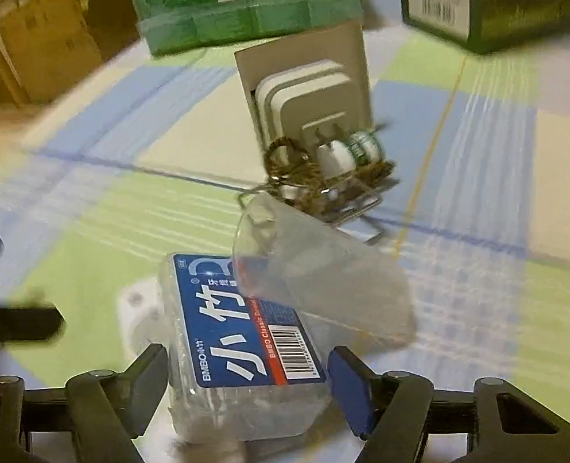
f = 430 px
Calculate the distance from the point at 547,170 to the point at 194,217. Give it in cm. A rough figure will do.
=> In the real scene, the point at 547,170 and the point at 194,217 are separated by 25 centimetres, point to point.
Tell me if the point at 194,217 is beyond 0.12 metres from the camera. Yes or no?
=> yes
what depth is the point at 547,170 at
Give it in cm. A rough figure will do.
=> The distance from the camera to the point at 547,170 is 26 centimetres.
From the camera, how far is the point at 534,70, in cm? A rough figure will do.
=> Seen from the camera, the point at 534,70 lies at a depth of 36 centimetres.
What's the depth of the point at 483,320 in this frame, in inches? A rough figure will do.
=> The point at 483,320 lies at roughly 8 inches from the camera.
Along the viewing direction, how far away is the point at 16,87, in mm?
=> In this image, the depth of the point at 16,87 is roughly 1155 millimetres.
